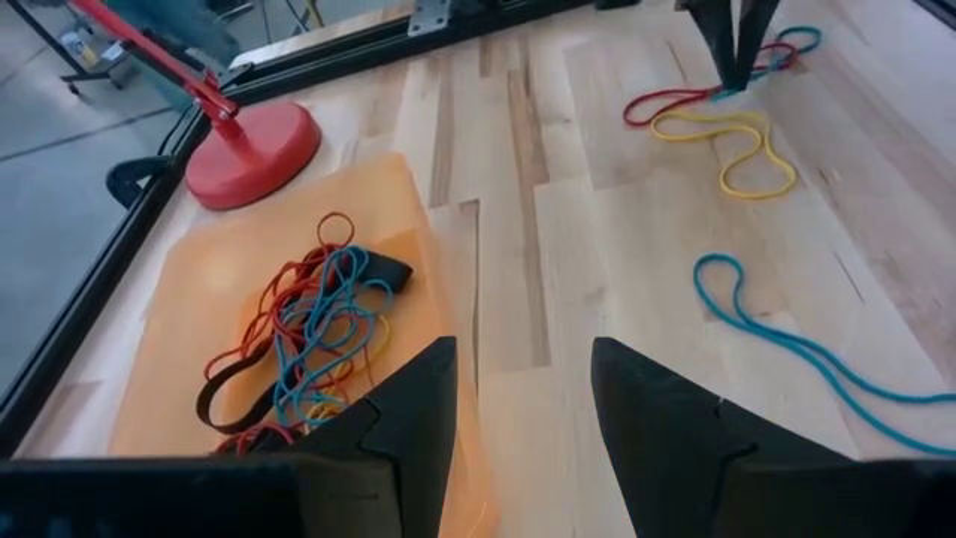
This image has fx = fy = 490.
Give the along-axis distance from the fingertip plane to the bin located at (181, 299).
8.8 in
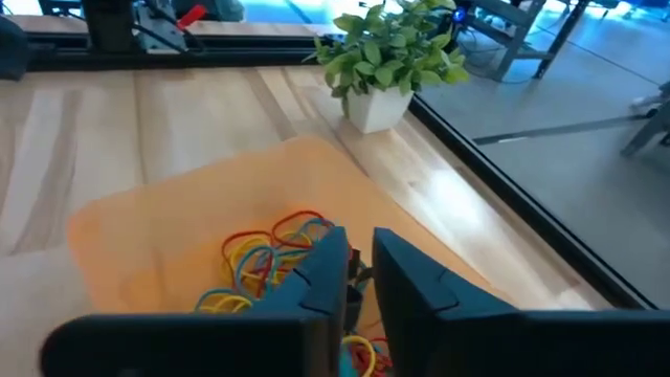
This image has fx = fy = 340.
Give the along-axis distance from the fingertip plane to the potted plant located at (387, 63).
10.7 in
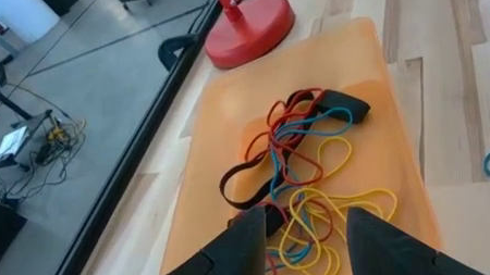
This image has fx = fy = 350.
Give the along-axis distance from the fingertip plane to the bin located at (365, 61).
12.1 in
